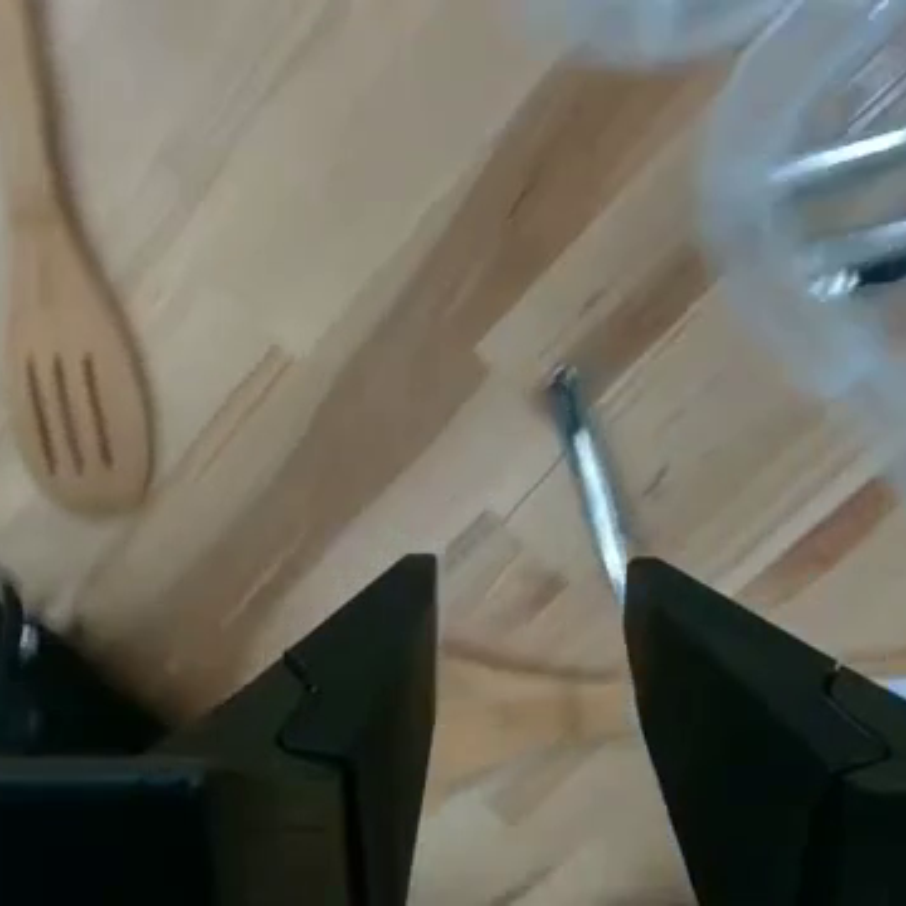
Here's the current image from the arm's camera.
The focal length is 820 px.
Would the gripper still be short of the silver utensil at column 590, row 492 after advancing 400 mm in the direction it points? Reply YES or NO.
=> NO
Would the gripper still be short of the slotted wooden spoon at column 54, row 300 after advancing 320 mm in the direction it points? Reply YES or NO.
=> NO
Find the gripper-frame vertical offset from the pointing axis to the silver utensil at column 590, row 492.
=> 62 mm down
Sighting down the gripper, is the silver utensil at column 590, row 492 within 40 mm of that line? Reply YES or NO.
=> NO
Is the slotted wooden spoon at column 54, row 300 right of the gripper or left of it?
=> left
